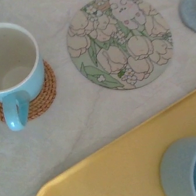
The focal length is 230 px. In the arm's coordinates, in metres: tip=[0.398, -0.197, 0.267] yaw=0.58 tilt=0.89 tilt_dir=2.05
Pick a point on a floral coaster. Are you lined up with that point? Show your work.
Floral coaster: at (119, 41)
Spot straight below the gripper: (89, 169)
Gap right in the picture ≈ 0.046 m
Gap up in the picture ≈ 0.197 m
Picture right, in the arm's axes = (cos(yaw), sin(yaw)) = (cos(0.58), sin(0.58)) = (0.836, 0.548)
Picture up, in the arm's axes = (-sin(yaw), cos(yaw)) = (-0.548, 0.836)
Move = gap right * picture right + gap up * picture up = 0.046 * (0.836, 0.548) + 0.197 * (-0.548, 0.836) = (-0.070, 0.190) m
New position = tip + move = (0.398, -0.197) + (-0.070, 0.190) = (0.328, -0.007) m
Distance to move = sqrt((-0.070)^2 + 0.190^2) = 0.202 m
Lined up (within 0.02 m)? 0.202 >= 0.02, so no
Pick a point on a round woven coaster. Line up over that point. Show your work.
Round woven coaster: at (43, 98)
Spot straight below the gripper: (89, 169)
Gap right in the picture ≈ -0.069 m
Gap up in the picture ≈ 0.095 m
Picture right, in the arm's axes = (cos(yaw), sin(yaw)) = (cos(0.58), sin(0.58)) = (0.836, 0.548)
Picture up, in the arm's axes = (-sin(yaw), cos(yaw)) = (-0.548, 0.836)
Move = gap right * picture right + gap up * picture up = -0.069 * (0.836, 0.548) + 0.095 * (-0.548, 0.836) = (-0.110, 0.042) m
New position = tip + move = (0.398, -0.197) + (-0.110, 0.042) = (0.288, -0.155) m
Distance to move = sqrt((-0.110)^2 + 0.042^2) = 0.118 m
Already lined up (within 0.02 m)? 0.118 >= 0.02, so no
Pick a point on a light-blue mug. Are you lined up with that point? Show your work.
Light-blue mug: at (1, 60)
Spot straight below the gripper: (89, 169)
Gap right in the picture ≈ -0.127 m
Gap up in the picture ≈ 0.140 m
Picture right, in the arm's axes = (cos(yaw), sin(yaw)) = (cos(0.58), sin(0.58)) = (0.836, 0.548)
Picture up, in the arm's axes = (-sin(yaw), cos(yaw)) = (-0.548, 0.836)
Move = gap right * picture right + gap up * picture up = -0.127 * (0.836, 0.548) + 0.140 * (-0.548, 0.836) = (-0.183, 0.047) m
New position = tip + move = (0.398, -0.197) + (-0.183, 0.047) = (0.215, -0.150) m
Distance to move = sqrt((-0.183)^2 + 0.047^2) = 0.189 m
Lined up (within 0.02 m)? 0.189 >= 0.02, so no
